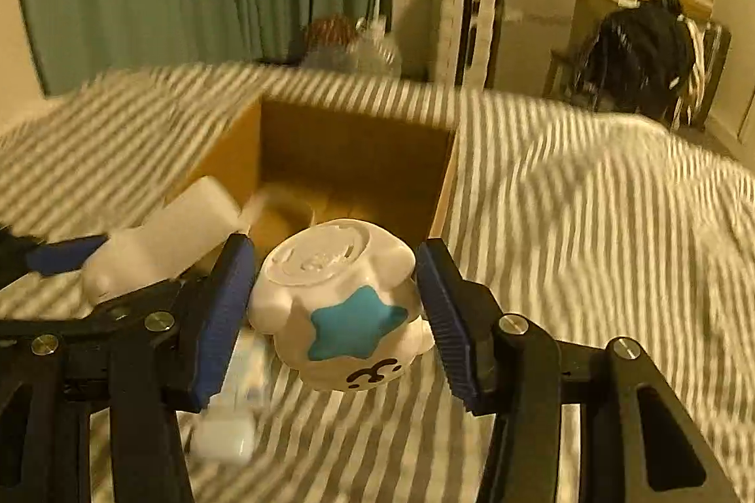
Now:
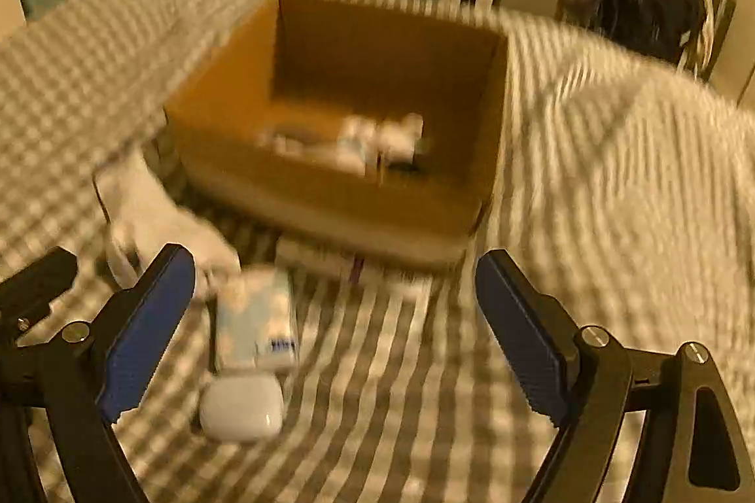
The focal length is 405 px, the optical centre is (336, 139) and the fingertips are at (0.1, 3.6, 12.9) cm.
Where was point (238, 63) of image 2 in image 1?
[229, 157]
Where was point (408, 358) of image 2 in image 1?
[356, 407]
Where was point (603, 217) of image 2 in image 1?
[537, 292]
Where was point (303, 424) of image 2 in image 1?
[269, 454]
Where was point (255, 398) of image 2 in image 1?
[233, 433]
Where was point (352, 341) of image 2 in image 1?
[312, 392]
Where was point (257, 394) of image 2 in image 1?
[235, 430]
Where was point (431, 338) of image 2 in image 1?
[375, 391]
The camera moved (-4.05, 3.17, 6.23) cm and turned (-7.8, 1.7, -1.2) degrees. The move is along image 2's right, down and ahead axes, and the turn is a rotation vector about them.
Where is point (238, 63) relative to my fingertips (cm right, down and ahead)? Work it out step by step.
In image 1: (229, 157)
Lens distortion: too large to triangulate
Depth by eye ≈ 32.8 cm
Right of the camera ≈ -8.2 cm
Down from the camera ≈ -6.4 cm
Offset = (right, down, depth) − fingertips = (-8.2, -6.4, 32.8) − (0.1, 3.6, 12.9) = (-8.3, -10.0, 19.9) cm
If I closed now, would that point be between the fingertips? no
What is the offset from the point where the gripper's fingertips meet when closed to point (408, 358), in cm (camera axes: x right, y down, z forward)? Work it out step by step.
In image 1: (356, 407)
Lens distortion: too large to triangulate
Depth by eye ≈ 21.5 cm
Right of the camera ≈ 4.3 cm
Down from the camera ≈ 13.2 cm
Offset = (right, down, depth) − fingertips = (4.3, 13.2, 21.5) − (0.1, 3.6, 12.9) = (4.2, 9.6, 8.6) cm
If I closed now, would that point be between the fingertips? no
